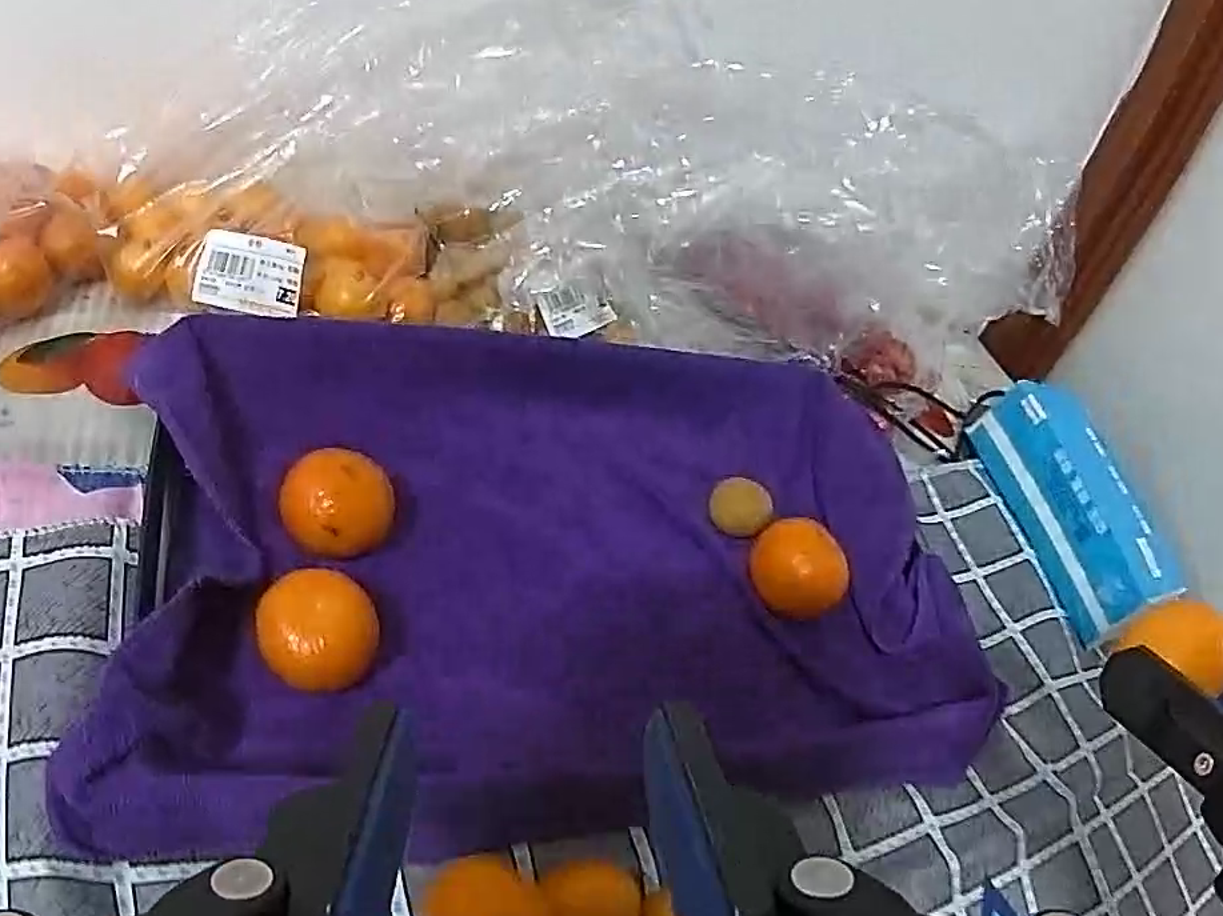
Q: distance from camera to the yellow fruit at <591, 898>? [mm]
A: about 222 millimeters
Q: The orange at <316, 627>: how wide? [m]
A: about 0.040 meters
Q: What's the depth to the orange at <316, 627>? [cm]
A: about 24.9 centimeters
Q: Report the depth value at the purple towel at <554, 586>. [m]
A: about 0.321 meters
